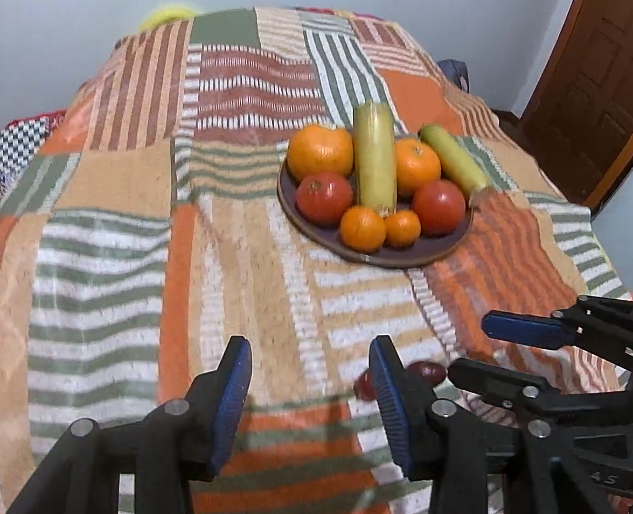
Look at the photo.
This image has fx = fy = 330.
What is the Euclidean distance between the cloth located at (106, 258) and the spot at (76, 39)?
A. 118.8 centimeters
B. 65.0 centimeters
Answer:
A
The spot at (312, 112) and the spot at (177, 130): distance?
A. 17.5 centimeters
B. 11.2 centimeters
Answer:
A
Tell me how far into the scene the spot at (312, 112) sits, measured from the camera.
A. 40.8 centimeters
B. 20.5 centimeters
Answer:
A
